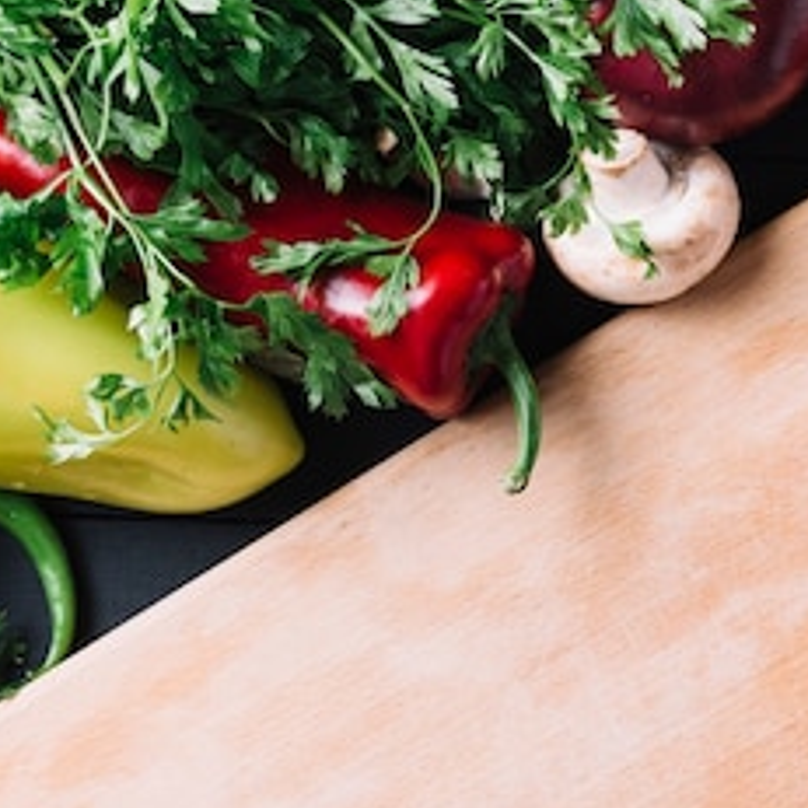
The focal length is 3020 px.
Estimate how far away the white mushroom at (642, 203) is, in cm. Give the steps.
Endpoints: (544, 234), (737, 234)
Physical span ≈ 5.1 cm
Span in pixels = 737 - 544 = 193 px
Depth = focal length · physical span / span in pixels = 3020 · 5.1 / 193 = 79.8 cm
